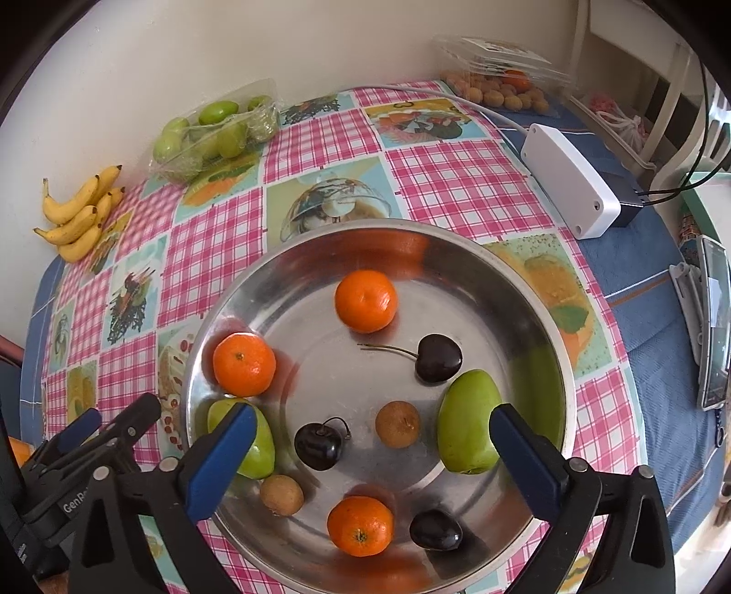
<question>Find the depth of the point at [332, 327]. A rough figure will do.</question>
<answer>Maybe 19 cm.</answer>
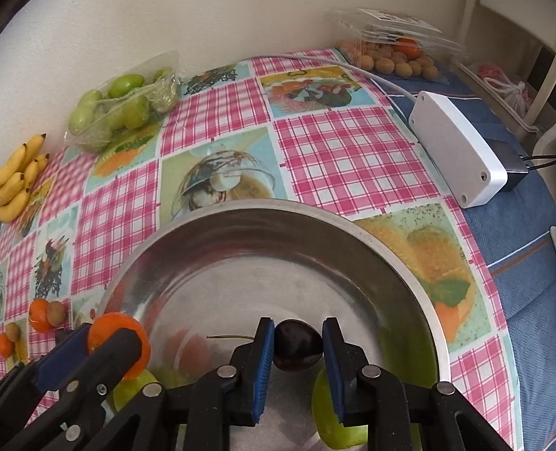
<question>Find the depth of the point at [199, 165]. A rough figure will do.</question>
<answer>Maybe 23 cm.</answer>
